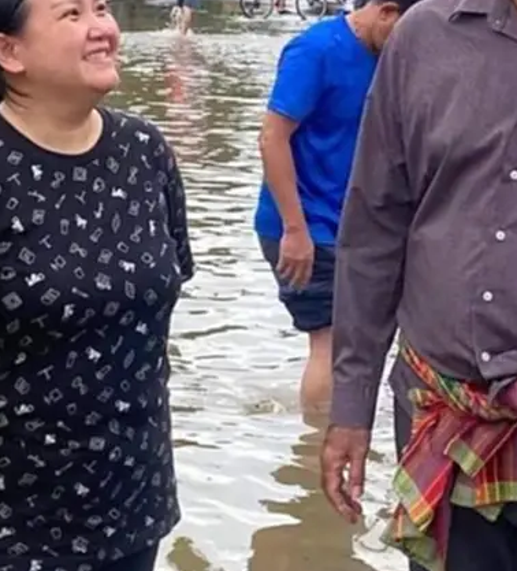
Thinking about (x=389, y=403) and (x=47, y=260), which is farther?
(x=389, y=403)

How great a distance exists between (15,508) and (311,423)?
351cm

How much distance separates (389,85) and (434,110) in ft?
0.42

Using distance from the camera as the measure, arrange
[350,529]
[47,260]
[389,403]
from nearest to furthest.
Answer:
[47,260] → [350,529] → [389,403]

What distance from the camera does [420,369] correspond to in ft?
10.8

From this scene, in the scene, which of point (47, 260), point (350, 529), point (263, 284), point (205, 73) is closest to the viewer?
point (47, 260)

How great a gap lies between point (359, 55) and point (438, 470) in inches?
107

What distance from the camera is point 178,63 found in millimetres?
22115

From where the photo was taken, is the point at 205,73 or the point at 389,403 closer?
the point at 389,403

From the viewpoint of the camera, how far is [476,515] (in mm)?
3266

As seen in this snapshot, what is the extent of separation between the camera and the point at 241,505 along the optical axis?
5.78m

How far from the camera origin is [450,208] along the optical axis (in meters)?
3.21

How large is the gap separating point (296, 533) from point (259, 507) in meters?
0.26

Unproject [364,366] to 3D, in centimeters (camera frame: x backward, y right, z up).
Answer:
(-341, 19, -15)

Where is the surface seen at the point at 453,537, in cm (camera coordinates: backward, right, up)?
(-331, 34, -44)

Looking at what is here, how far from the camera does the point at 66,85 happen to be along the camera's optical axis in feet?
10.3

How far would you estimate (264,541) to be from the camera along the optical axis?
18.0 feet

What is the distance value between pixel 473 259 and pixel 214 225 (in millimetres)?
7719

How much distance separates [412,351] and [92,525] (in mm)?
637

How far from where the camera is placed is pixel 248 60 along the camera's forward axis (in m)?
23.3

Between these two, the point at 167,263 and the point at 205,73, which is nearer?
the point at 167,263

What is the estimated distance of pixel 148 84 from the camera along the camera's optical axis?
19180mm

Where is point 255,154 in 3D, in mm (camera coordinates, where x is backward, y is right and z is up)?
(-14102, -26, 991)
